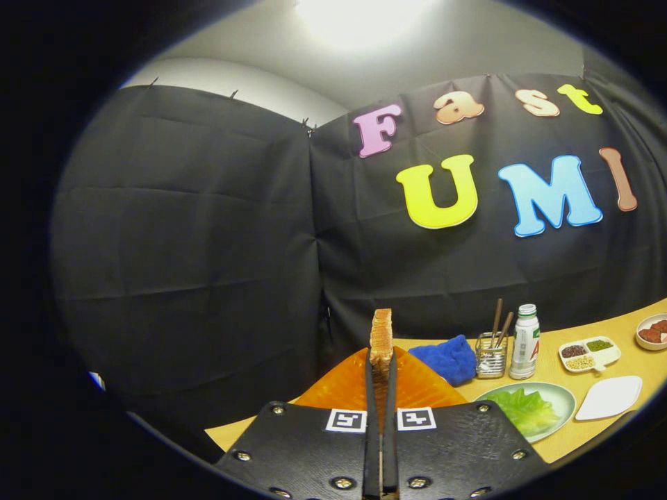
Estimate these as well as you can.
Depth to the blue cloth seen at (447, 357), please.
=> about 41.4 centimeters
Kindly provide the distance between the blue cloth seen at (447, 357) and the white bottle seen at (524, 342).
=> about 18.7 centimeters
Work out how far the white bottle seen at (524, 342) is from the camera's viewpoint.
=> about 28.4 centimeters
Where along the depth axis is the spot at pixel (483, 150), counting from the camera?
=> about 62.9 centimeters
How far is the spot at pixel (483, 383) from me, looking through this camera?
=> about 33.0 centimeters
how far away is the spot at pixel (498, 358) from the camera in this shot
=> about 34.9 centimeters
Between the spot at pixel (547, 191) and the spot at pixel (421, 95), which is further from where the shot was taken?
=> the spot at pixel (421, 95)
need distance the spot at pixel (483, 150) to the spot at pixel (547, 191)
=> about 29.5 centimeters
